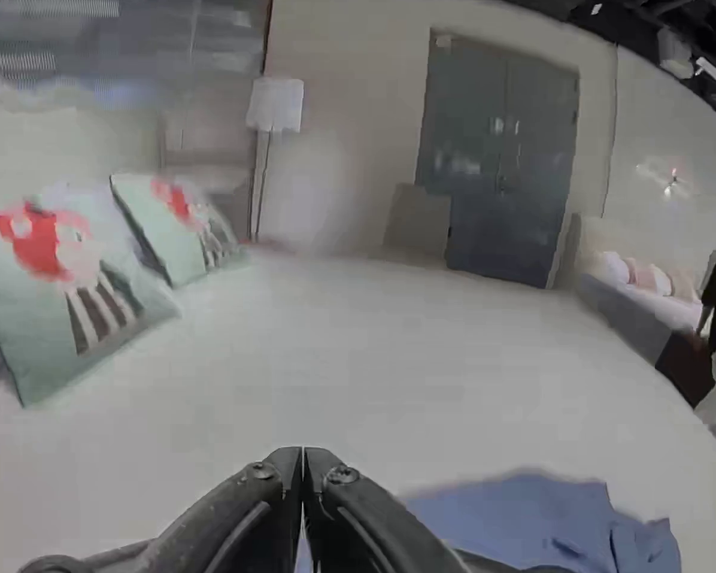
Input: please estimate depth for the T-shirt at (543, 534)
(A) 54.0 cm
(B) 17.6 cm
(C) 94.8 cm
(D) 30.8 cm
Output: (D)
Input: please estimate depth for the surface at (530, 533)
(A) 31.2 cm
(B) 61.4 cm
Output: (A)
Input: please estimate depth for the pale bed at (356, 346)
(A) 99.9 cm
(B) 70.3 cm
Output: (B)
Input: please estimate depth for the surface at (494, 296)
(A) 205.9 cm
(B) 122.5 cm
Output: (B)
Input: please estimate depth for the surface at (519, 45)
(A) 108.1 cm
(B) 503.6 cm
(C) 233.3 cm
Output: (C)
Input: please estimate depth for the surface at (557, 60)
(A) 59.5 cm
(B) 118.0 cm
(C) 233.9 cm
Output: (C)
